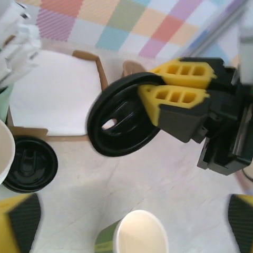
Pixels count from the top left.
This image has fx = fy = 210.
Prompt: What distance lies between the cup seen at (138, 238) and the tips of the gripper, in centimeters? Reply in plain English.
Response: Distance from the fingertips to the cup seen at (138, 238): 30.7 centimetres.

